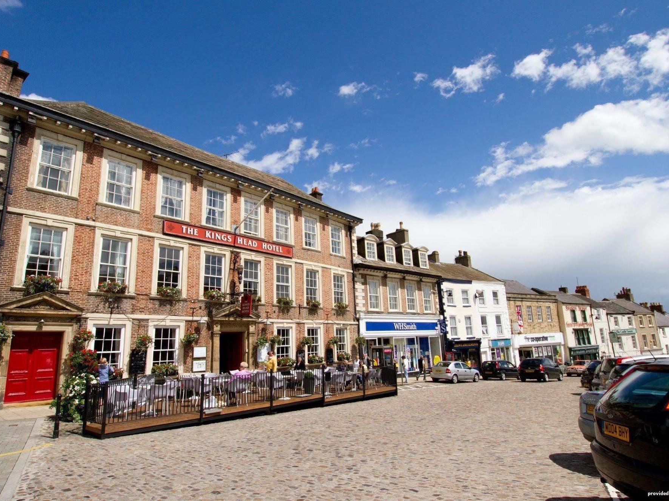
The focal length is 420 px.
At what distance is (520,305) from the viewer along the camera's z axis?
40586mm

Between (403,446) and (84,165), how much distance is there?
14813 millimetres

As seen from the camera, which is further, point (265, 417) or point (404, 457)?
point (265, 417)

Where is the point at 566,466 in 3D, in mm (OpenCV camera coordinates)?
(3645, 3407, 6674)

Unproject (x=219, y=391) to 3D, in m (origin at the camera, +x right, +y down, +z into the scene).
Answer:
(-3.31, 4.08, 12.06)

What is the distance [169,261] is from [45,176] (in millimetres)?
5287

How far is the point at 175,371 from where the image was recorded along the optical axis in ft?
52.6

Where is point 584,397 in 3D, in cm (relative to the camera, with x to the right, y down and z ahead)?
(445, 262, 755)

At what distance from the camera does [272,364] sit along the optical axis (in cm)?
1588

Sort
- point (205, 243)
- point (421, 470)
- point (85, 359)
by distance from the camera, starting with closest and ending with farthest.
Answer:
1. point (421, 470)
2. point (85, 359)
3. point (205, 243)

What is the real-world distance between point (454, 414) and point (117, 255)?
13.1 meters

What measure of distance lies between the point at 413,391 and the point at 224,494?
51.8ft

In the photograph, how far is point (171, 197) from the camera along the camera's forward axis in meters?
18.2

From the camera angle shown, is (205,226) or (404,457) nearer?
(404,457)

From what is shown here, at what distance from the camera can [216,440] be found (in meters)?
8.96

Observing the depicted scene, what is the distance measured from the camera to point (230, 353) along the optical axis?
19.6 meters

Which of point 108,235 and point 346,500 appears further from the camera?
point 108,235

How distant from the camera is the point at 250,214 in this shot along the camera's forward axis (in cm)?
1943

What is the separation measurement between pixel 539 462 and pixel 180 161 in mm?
16889

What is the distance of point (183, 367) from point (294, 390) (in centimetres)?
515

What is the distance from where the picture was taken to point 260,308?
2025 centimetres

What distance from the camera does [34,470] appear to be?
22.1 feet

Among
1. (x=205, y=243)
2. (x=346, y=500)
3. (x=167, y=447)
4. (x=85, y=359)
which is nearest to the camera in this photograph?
(x=346, y=500)
